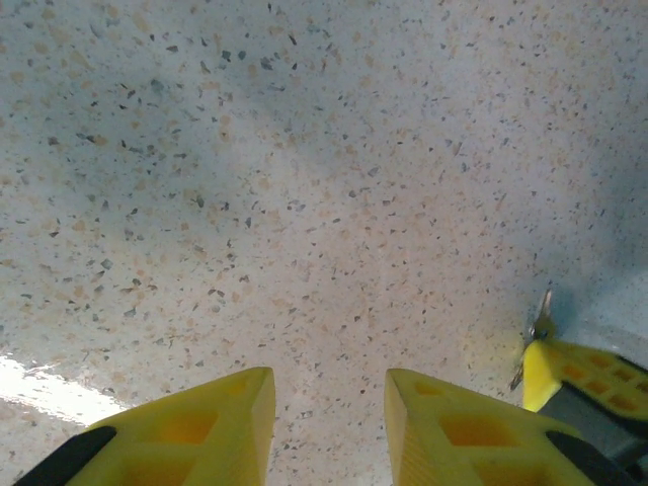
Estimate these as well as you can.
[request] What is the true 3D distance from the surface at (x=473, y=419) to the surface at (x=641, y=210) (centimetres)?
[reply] approx. 25.3 cm
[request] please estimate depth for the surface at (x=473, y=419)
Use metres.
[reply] approx. 0.071 m
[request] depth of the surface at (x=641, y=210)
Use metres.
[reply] approx. 0.247 m
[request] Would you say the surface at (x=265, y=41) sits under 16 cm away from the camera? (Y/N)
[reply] Y
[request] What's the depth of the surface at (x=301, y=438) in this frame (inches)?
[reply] approx. 6.6 in
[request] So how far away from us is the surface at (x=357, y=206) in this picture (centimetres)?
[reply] approx. 14.9 cm
